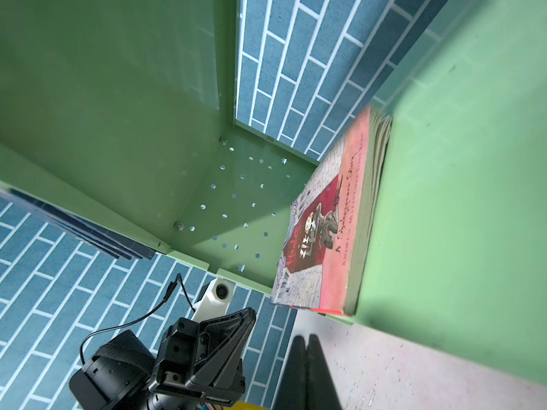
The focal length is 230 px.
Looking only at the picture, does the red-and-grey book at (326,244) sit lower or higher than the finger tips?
The red-and-grey book at (326,244) is higher in the picture.
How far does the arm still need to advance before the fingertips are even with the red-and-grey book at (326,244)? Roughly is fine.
8 cm or so.
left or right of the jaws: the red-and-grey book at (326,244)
Right for the red-and-grey book at (326,244).
